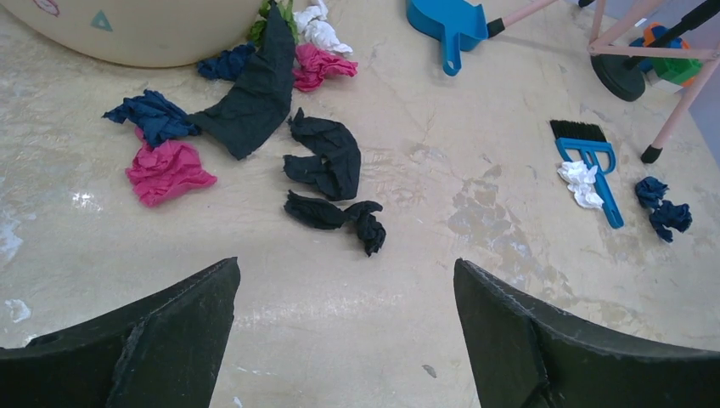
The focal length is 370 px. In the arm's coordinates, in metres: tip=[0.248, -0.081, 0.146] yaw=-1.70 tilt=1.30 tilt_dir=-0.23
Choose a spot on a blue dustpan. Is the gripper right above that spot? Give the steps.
Blue dustpan: at (446, 19)
Spot straight below the gripper: (282, 316)
Gap right in the picture ≈ 0.163 m
Gap up in the picture ≈ 0.368 m
Picture right, in the arm's axes = (cos(yaw), sin(yaw)) = (cos(-1.70), sin(-1.70)) = (-0.129, -0.992)
Picture up, in the arm's axes = (-sin(yaw), cos(yaw)) = (0.992, -0.129)
Move = gap right × picture right + gap up × picture up = 0.163 × (-0.129, -0.992) + 0.368 × (0.992, -0.129) = (0.344, -0.209) m
Target = tip + move = (0.248, -0.081) + (0.344, -0.209) = (0.592, -0.290) m
Length of the move = √(0.344² + (-0.209)²) = 0.403 m
Lined up (within 0.02 m)? 0.403 ≥ 0.02, so no
